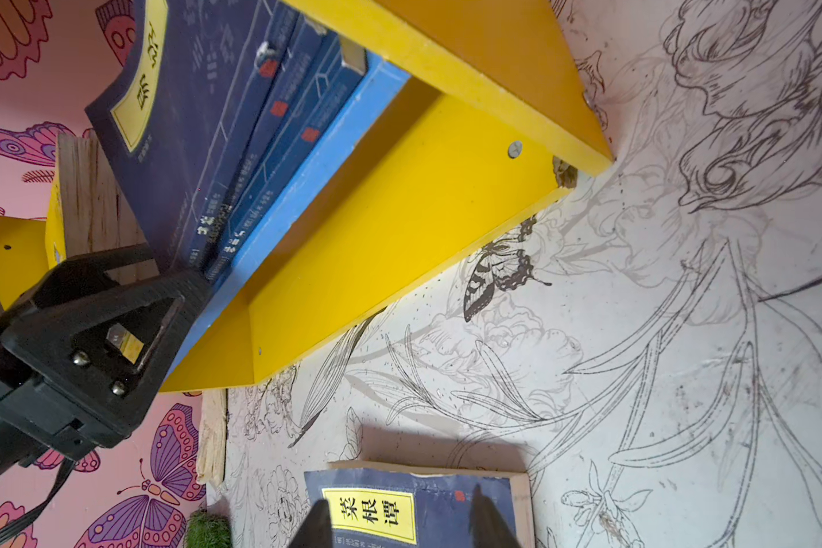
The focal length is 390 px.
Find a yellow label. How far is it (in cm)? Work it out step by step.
Location: (365, 510)
Edge pixels: (368, 533), (372, 489)
Apparent size = √((372 - 368)² + (533 - 489)²) = 44 px
Real size ≈ 3.1 cm
Distance = focal length × real size / apparent size = 390 × 3.1 / 44 = 27.5 cm
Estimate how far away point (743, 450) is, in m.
0.158
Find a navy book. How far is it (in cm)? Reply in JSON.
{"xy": [162, 116], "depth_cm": 19.7}
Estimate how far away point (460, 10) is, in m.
0.137
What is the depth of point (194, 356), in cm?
50.6
